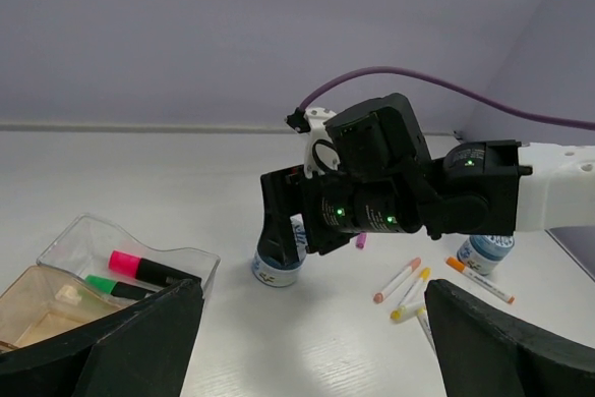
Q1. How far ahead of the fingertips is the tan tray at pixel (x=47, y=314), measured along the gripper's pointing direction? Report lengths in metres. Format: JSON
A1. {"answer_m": 0.119}

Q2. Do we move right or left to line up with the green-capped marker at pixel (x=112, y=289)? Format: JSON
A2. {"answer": "left"}

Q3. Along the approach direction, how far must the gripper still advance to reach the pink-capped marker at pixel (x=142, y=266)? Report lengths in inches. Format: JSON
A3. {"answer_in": 7.3}

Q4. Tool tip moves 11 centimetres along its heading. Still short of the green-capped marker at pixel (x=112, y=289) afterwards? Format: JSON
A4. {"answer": true}

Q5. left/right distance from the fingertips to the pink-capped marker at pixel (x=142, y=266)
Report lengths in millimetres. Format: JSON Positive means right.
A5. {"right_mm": -207}

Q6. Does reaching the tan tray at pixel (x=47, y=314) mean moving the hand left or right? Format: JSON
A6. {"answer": "left"}

